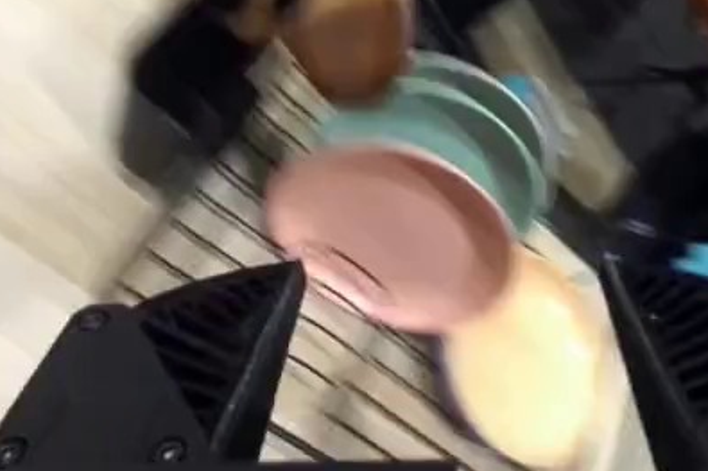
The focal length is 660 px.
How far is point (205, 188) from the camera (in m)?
0.478
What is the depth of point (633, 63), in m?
2.560
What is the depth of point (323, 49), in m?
0.315
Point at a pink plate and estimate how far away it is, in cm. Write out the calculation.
Position in the image: (389, 224)
Endpoints: (290, 161), (495, 297)
Apparent size = √((495 - 290)² + (297 - 161)²) = 246 px
Physical size ≈ 16.9 cm
Distance = focal length × physical size / apparent size = 660 × 16.9 / 246 = 45.3 cm
